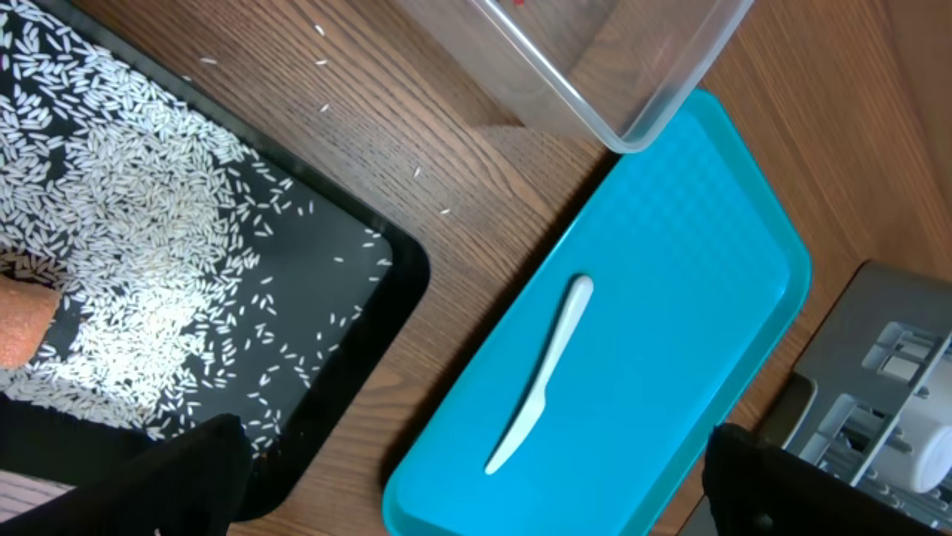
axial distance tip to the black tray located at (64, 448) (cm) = 10
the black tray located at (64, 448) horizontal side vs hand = left
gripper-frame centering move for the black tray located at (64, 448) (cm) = 20 to the left / 11 down
